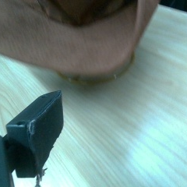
### Straight-line distance, the spot at column 96, row 124 to the spot at column 133, row 100 (cm)?
6.7 cm.

### Depth reading at the spot at column 111, row 154 (cm)?
20.3 cm.

### Between the spot at column 75, row 164 and the spot at column 183, row 129, how far is it (cm)?
14.2 cm.

### What's the z-distance of the spot at column 96, row 124 from the camera (cm)?
23.6 cm.

